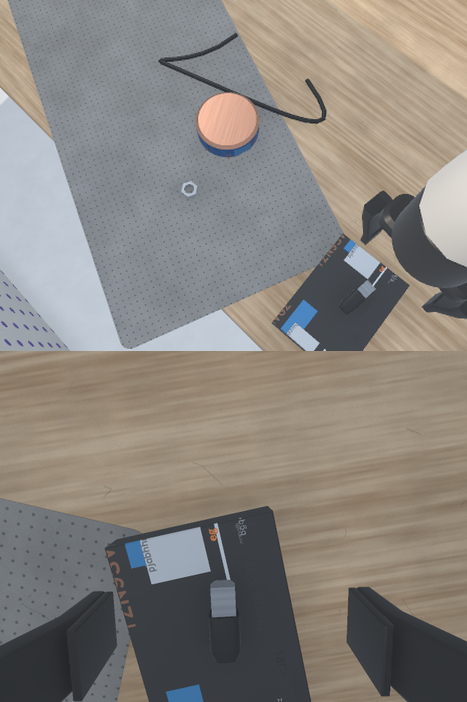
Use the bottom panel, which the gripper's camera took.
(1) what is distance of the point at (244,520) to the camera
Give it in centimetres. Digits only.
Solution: 20.2
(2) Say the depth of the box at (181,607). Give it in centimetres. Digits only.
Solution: 21.0
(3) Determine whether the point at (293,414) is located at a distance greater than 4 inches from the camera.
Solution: yep
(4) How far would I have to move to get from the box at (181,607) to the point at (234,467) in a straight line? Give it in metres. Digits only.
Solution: 0.090
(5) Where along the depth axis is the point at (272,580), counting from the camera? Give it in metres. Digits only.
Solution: 0.209
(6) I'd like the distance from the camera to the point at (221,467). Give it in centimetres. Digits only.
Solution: 22.3
